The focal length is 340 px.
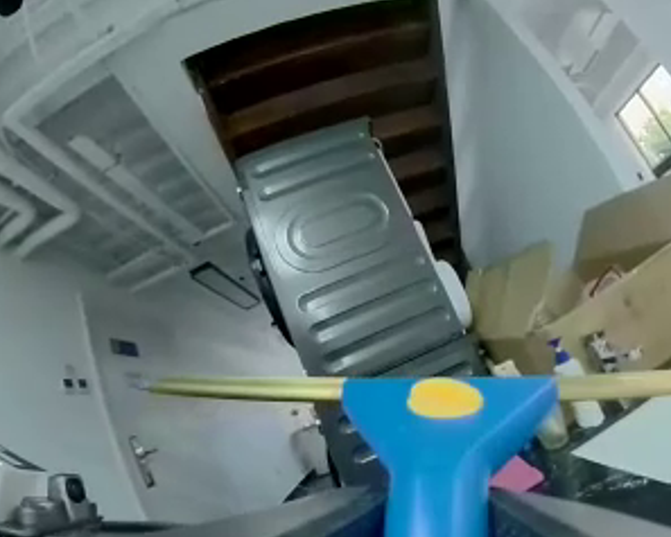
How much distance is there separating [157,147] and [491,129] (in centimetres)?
192.1

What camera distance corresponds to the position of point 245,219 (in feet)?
8.767

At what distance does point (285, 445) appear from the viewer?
419.3 cm

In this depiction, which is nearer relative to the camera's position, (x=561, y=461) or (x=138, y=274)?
(x=561, y=461)

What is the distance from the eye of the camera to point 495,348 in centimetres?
87.6

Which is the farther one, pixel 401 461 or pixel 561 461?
pixel 561 461

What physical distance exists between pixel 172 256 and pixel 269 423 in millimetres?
2490

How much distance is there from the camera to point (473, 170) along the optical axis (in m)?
2.061

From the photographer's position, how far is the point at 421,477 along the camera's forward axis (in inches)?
3.45

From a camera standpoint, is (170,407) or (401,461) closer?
(401,461)

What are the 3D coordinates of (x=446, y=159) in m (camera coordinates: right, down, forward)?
(0.666, -0.711, 2.063)

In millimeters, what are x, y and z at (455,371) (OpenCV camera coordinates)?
(330, 288, 883)

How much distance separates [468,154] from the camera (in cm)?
203.5

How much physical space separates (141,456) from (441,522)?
2.501 metres

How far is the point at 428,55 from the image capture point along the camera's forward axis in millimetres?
1780

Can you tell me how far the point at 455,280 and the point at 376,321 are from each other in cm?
28.4

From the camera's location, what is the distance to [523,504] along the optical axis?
0.071 metres

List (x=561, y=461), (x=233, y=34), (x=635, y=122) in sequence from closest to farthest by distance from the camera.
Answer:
1. (x=561, y=461)
2. (x=233, y=34)
3. (x=635, y=122)

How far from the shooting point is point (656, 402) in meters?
0.429

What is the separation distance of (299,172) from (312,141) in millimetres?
133

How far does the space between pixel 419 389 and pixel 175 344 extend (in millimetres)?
3344

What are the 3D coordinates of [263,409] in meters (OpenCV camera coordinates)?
(-0.966, 1.723, 4.135)

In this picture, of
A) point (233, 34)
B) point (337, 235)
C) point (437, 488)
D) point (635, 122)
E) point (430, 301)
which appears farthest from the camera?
point (635, 122)
